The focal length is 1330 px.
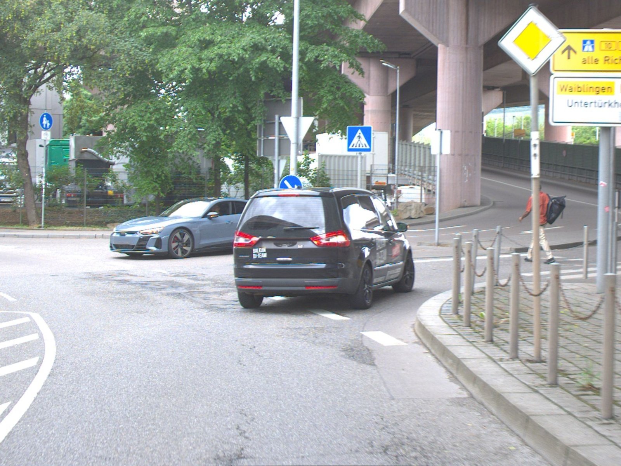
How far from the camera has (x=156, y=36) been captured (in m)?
45.0

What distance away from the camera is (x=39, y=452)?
853cm

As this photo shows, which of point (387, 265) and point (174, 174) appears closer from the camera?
point (387, 265)

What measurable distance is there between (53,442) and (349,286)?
356 inches

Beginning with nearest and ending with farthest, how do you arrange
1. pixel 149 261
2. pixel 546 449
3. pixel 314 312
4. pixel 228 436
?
pixel 546 449 → pixel 228 436 → pixel 314 312 → pixel 149 261

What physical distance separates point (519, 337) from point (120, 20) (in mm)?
34745

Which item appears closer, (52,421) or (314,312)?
(52,421)

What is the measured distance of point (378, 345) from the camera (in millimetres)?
14555

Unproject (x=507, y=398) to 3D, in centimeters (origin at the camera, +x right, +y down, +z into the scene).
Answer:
(141, 118, 952)

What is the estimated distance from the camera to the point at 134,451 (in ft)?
27.4

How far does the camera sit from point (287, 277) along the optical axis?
58.6 feet

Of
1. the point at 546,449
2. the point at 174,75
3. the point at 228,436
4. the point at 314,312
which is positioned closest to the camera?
the point at 546,449

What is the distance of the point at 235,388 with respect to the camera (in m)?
11.4

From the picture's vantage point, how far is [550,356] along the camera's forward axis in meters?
11.1

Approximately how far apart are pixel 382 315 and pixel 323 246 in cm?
127

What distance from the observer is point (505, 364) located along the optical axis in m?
11.3

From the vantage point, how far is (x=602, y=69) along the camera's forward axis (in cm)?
1828

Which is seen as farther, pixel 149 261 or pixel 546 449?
pixel 149 261

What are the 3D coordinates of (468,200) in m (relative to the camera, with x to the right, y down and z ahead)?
(6.91, -1.43, 58.12)

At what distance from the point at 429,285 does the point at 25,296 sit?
6.95 metres

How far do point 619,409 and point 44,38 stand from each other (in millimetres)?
37898

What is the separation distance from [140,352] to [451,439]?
5927mm

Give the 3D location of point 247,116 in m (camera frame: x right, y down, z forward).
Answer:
(-2.26, -4.13, 47.53)
